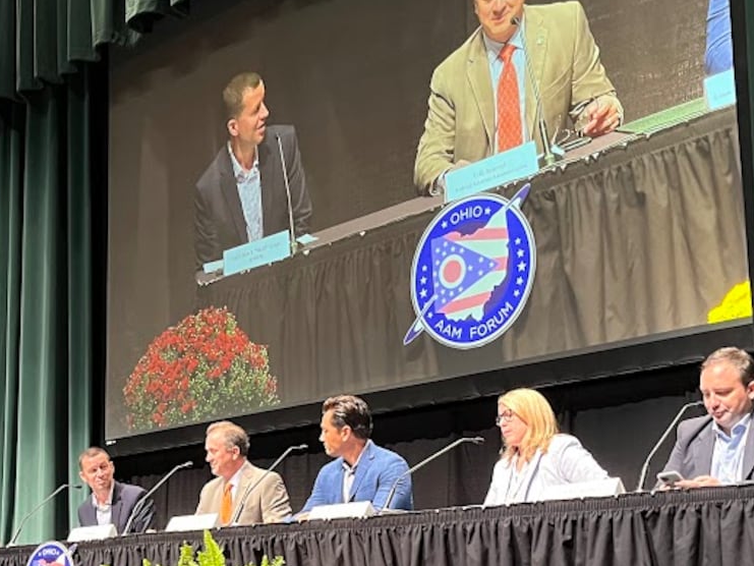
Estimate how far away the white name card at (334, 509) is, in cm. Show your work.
Endpoints: (298, 514), (379, 509)
Actual span ≈ 25.4 cm
Span in the image = sqrt((379 - 298)^2 + (514 - 509)^2) = 81 px
Focal length ≈ 1250 px
Depth = focal length * actual span / span in the image = 1250 * 25.4 / 81 = 392.0 cm
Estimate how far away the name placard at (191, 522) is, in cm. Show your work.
Endpoints: (166, 524), (217, 521)
Actual span ≈ 18.9 cm
Span in the image = sqrt((217 - 166)^2 + (524 - 521)^2) = 51 px
Depth = focal length * actual span / span in the image = 1250 * 18.9 / 51 = 463.2 cm
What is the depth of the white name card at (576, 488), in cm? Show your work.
Endpoints: (538, 495), (624, 487)
Actual span ≈ 23.1 cm
Span in the image = sqrt((624 - 538)^2 + (495 - 487)^2) = 86 px
Depth = focal length * actual span / span in the image = 1250 * 23.1 / 86 = 335.8 cm
